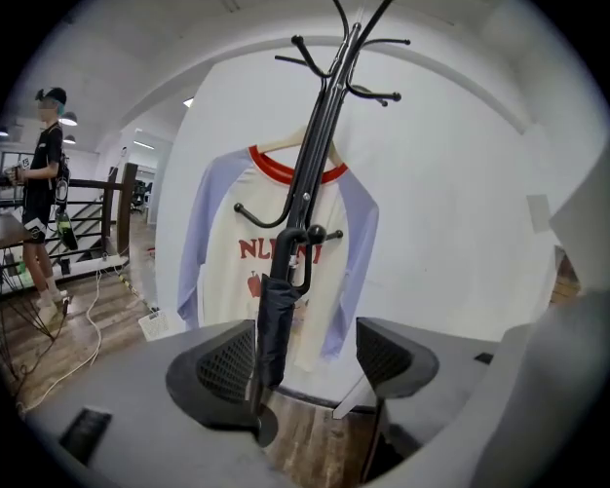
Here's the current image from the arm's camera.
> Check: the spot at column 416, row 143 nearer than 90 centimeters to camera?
Yes
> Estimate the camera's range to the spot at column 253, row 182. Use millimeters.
299 millimeters
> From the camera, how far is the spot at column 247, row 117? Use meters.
0.593 meters
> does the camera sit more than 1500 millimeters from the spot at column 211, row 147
No
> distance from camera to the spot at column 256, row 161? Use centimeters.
28.9 centimeters
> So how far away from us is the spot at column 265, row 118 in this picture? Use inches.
22.6 inches
